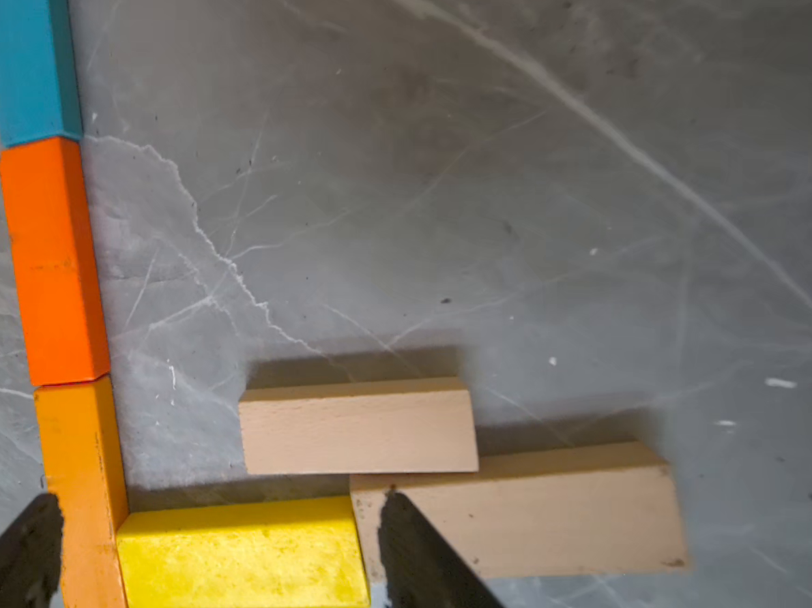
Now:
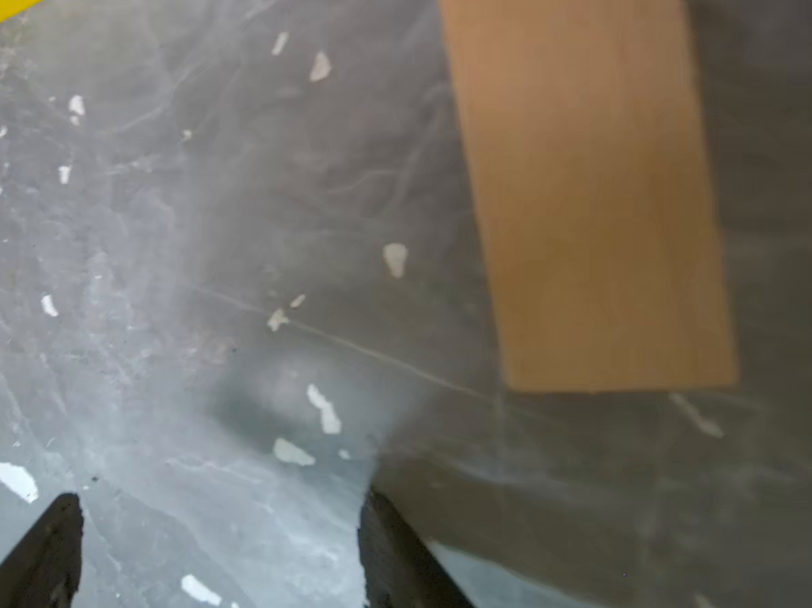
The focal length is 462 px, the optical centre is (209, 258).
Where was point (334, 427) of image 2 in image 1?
out of view
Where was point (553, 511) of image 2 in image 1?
out of view
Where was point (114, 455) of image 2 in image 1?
out of view
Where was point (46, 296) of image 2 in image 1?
out of view
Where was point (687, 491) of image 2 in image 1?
out of view
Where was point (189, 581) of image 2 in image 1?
out of view
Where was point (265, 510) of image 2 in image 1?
out of view
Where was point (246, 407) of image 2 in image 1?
out of view
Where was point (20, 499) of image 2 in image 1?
out of view
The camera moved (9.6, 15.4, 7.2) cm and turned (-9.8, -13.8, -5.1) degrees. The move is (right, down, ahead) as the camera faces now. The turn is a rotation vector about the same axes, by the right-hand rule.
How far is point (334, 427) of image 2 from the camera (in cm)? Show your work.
In image 1: out of view, so can't triangulate
Depth ≈ 10.1 cm
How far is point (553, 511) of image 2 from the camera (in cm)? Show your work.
In image 1: out of view, so can't triangulate
Depth ≈ 8.3 cm
